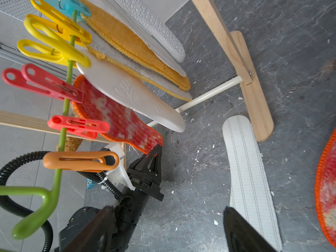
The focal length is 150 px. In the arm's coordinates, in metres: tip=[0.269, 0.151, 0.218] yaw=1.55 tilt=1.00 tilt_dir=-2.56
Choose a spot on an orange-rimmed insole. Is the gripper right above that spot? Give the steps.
Orange-rimmed insole: pixel (118, 119)
Spot straight below the gripper: (252, 193)
Error right in the image ~ -0.142 m
Error up in the image ~ 0.106 m
Image right, in the arm's axes = (cos(yaw), sin(yaw)) = (cos(1.55), sin(1.55)) = (0.021, 1.000)
Image up, in the arm's axes = (-sin(yaw), cos(yaw)) = (-1.000, 0.021)
Move = error right * image right + error up * image up = -0.142 * (0.021, 1.000) + 0.106 * (-1.000, 0.021) = (-0.109, -0.140) m
Goal = tip + move = (0.269, 0.151) + (-0.109, -0.140) = (0.160, 0.011) m
Distance to move = sqrt((-0.109)**2 + (-0.140)**2) = 0.177 m
Lined up (within 0.02 m)? 0.177 >= 0.02, so no
